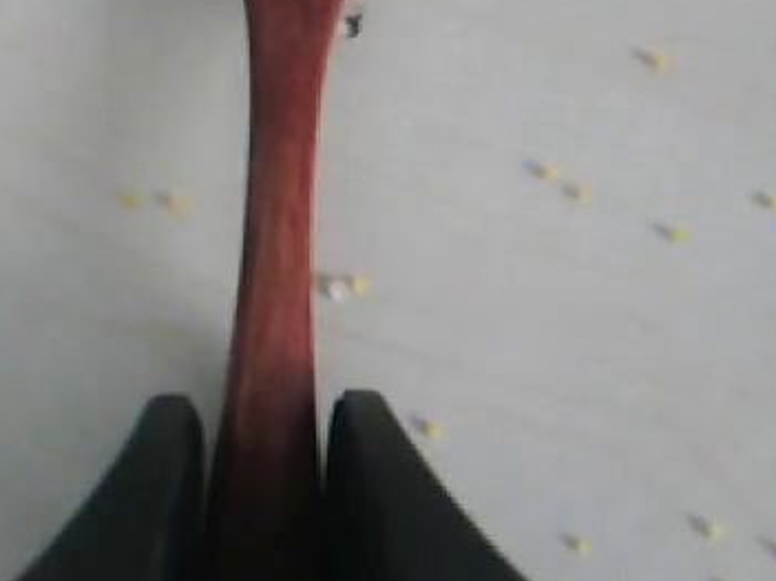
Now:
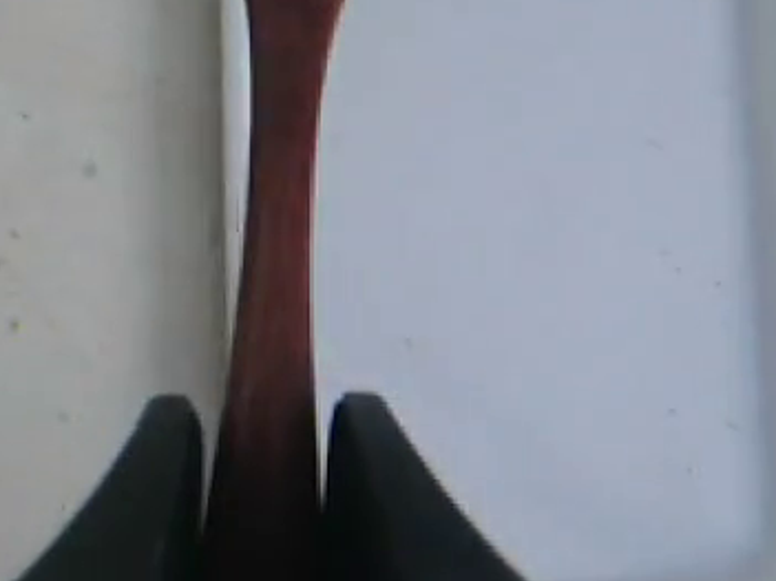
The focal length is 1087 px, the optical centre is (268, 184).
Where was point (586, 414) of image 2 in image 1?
out of view
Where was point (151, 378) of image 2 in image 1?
out of view
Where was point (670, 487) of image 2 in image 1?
out of view
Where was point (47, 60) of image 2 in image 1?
[766, 39]
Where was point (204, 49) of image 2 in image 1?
out of view
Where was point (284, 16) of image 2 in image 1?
moved
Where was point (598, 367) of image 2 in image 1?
out of view
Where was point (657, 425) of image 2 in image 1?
out of view
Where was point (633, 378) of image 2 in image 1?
out of view
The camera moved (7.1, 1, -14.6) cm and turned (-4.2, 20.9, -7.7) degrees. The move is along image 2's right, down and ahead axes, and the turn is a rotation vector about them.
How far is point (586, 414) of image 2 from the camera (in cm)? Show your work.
Same point in image 1: out of view, so can't triangulate
Depth ≈ 33.0 cm
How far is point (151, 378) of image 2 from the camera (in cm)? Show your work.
Same point in image 1: out of view, so can't triangulate
Depth ≈ 29.3 cm
